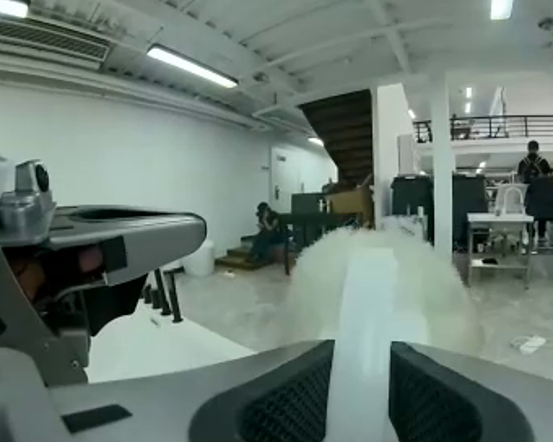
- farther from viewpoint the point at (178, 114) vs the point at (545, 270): point at (178, 114)
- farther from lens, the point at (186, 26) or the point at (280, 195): point at (280, 195)
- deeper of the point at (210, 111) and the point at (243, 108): point at (243, 108)
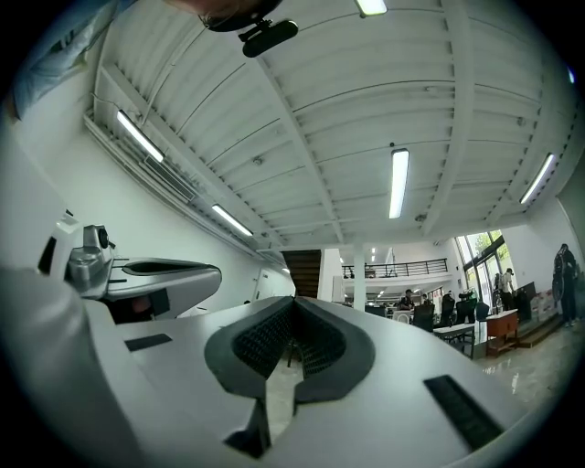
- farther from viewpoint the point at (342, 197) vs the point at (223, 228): point at (223, 228)
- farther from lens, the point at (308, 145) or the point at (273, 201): point at (273, 201)
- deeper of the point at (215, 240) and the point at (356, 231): point at (215, 240)
